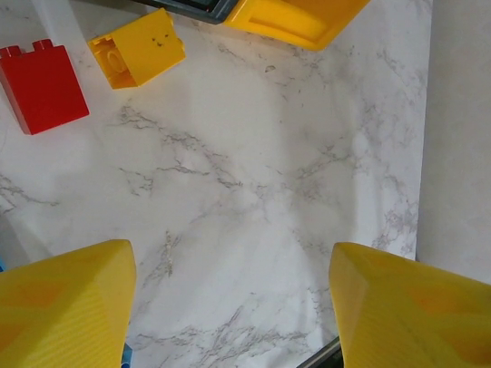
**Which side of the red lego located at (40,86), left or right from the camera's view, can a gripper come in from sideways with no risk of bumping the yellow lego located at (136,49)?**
left

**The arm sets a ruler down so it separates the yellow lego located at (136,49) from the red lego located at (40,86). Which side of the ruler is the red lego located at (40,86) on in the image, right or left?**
left

